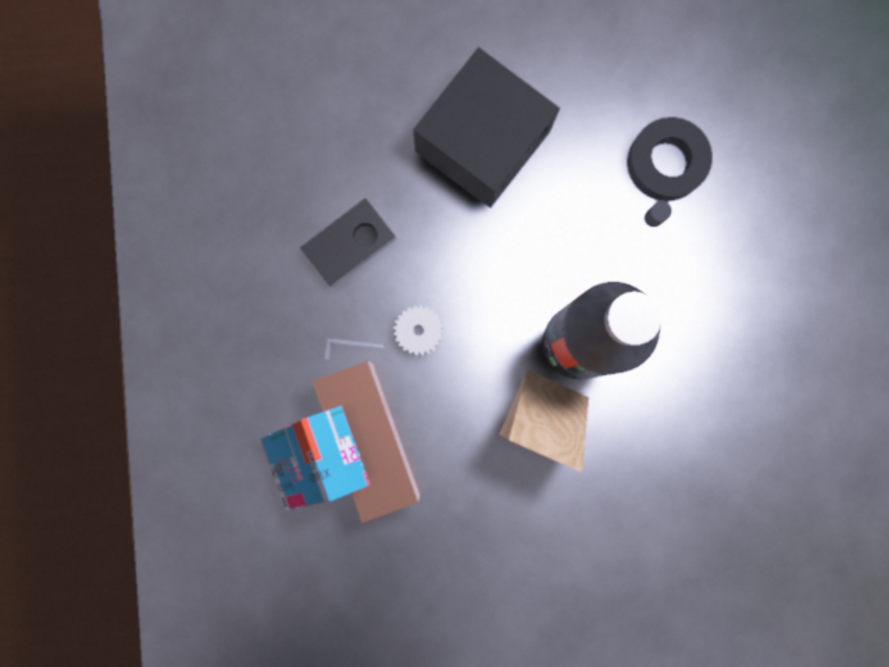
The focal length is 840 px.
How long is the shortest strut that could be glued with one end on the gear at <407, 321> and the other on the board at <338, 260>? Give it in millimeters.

51

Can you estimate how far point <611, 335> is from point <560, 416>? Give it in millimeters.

148

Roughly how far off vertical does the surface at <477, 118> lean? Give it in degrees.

90

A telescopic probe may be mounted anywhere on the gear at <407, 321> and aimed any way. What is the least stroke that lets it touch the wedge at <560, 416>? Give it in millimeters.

73

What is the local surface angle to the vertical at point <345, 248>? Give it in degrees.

90

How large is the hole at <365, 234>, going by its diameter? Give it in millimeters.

20

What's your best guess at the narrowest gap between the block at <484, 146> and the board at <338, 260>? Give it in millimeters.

57

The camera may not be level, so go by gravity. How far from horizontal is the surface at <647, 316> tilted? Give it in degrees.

0

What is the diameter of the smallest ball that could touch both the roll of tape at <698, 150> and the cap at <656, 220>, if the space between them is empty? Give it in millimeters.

6

